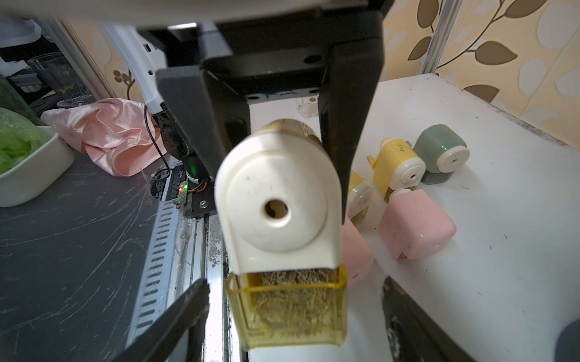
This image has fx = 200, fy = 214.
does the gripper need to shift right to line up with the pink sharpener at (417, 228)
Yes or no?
Yes.

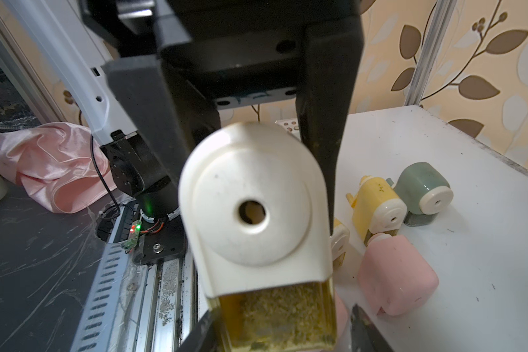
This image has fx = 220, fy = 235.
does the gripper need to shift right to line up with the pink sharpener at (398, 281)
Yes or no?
Yes.

